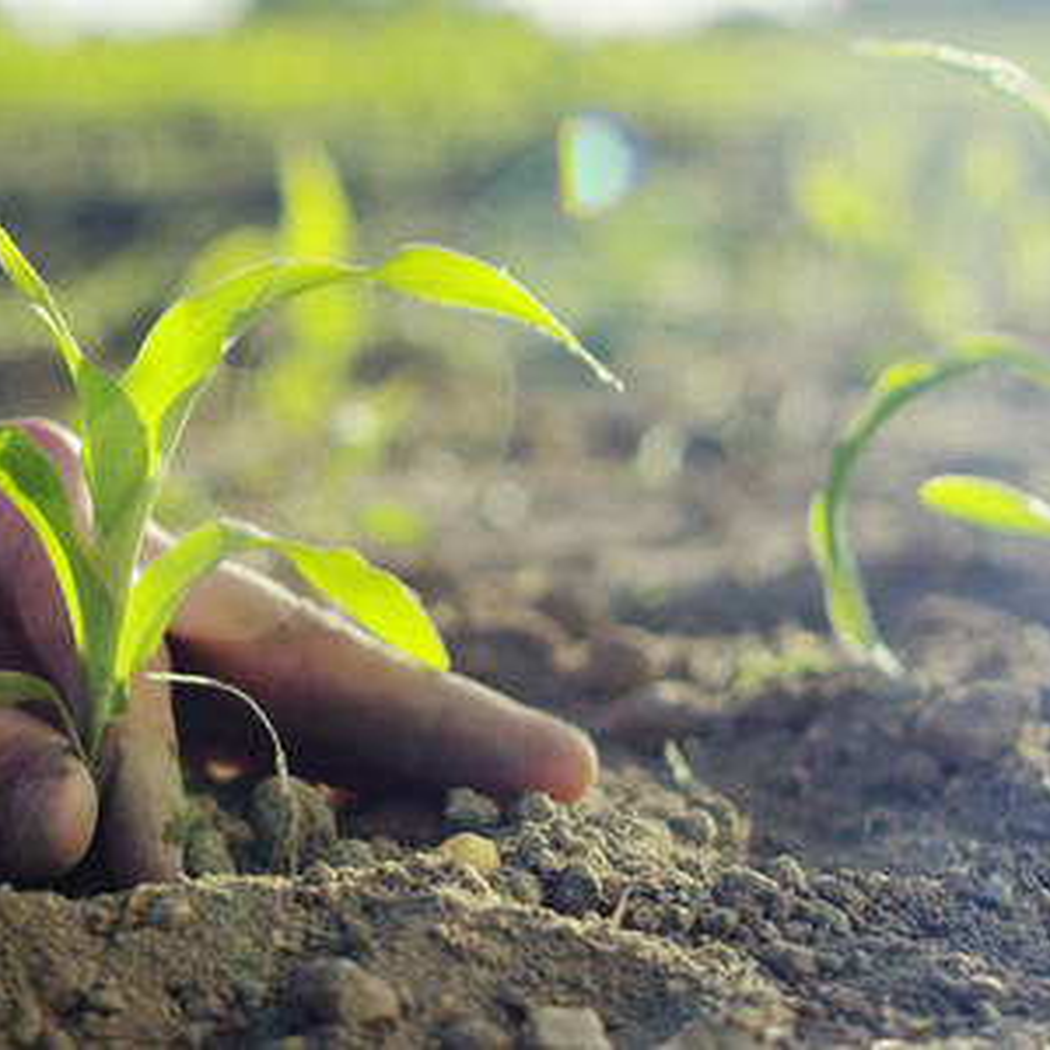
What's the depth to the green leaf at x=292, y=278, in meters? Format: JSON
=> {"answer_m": 0.471}
